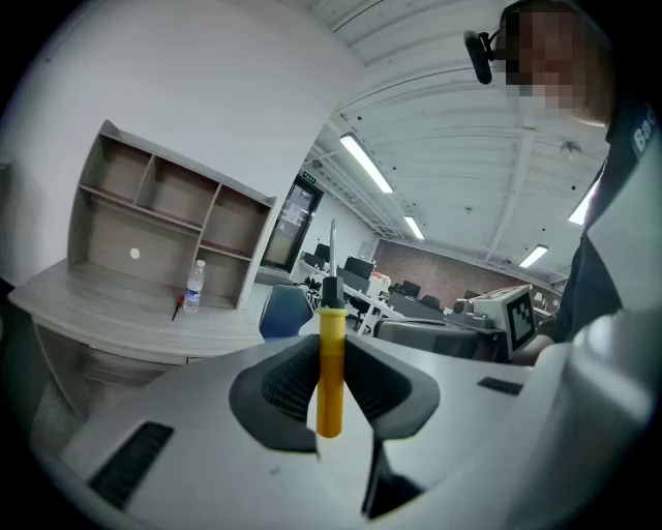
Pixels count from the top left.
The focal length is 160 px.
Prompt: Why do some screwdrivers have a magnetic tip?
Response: A magnetic tip helps hold steel screws in place while they are being driven.

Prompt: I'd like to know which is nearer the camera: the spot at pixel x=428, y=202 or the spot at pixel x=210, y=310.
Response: spot at pixel x=210, y=310

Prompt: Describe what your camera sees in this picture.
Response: A gripper holds a tool with a yellow handle and a metal shaft in an office-like room, with a desk with empty shelves on the left and a person on the right.

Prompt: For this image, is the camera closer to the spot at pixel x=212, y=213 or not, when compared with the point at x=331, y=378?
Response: No

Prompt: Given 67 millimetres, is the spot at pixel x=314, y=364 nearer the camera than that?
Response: No

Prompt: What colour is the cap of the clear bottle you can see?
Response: White

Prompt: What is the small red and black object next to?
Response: The plastic bottle on the desk

